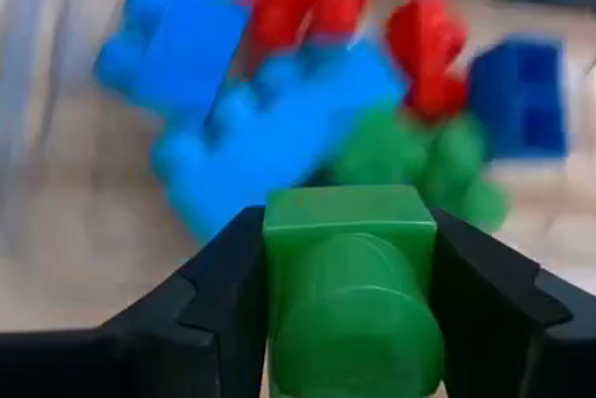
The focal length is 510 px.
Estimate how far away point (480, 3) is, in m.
0.34
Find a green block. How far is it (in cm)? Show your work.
Pixel: (382, 154)
Edge pixels: (351, 135), (416, 177)
Size in pixels = sqrt((416 - 351)^2 + (177 - 135)^2) = 77 px
True size ≈ 3.7 cm
Depth = focal length * true size / size in pixels = 510 * 3.7 / 77 = 24.5 cm
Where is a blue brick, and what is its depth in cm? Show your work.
Pixel: (516, 81)
Edge pixels: (513, 35), (521, 157)
Size in pixels = sqrt((521 - 513)^2 + (157 - 35)^2) = 122 px
True size ≈ 6.5 cm
Depth = focal length * true size / size in pixels = 510 * 6.5 / 122 = 27.2 cm
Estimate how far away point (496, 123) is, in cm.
26.7
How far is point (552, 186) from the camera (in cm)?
33.1
